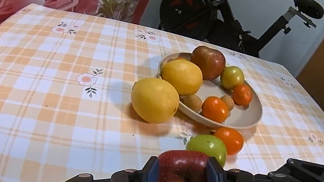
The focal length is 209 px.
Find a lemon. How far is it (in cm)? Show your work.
Location: (182, 77)
Edges: (169, 62), (198, 90)
Span in the image = sqrt((198 - 169)**2 + (90 - 62)**2) = 40 px
True span ~ 6.0 cm
Depth = focal length * true span / span in the image = 209 * 6.0 / 40 = 31.4 cm
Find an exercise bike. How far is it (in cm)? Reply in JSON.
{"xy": [214, 7], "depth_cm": 125.8}
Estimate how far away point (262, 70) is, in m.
0.580
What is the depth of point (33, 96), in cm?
22.1
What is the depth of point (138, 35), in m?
0.446
